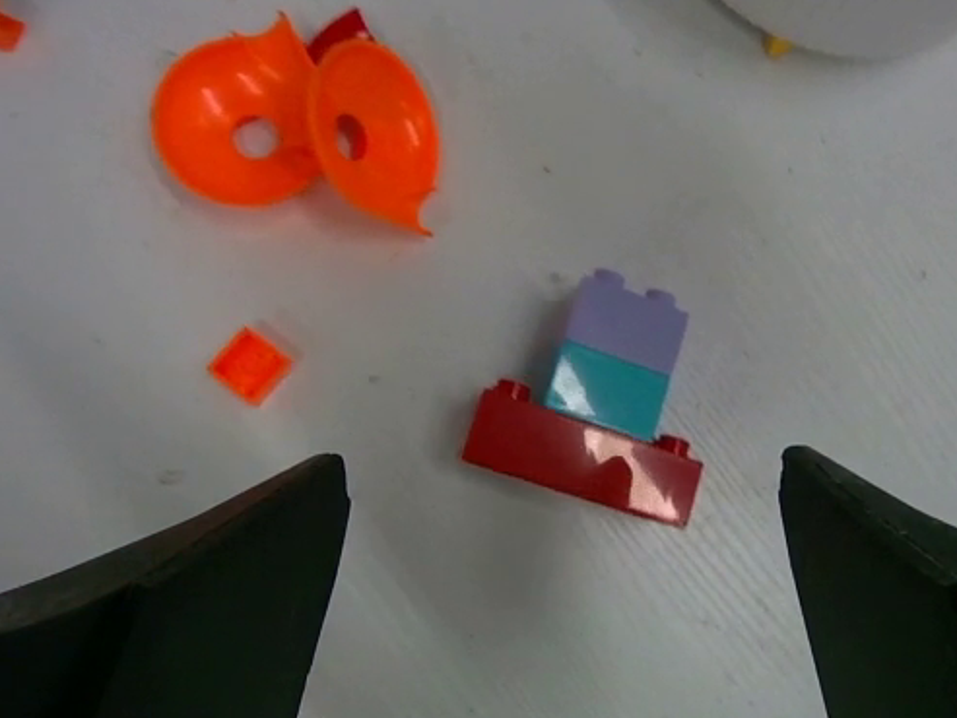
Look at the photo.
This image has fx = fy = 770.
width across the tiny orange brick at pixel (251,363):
0.7 inches
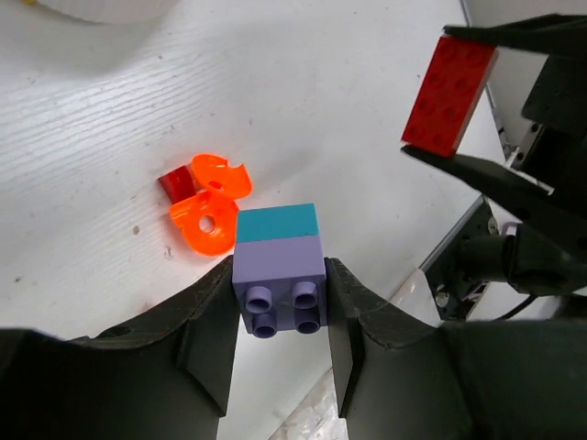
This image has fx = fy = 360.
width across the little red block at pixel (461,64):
1.3 inches
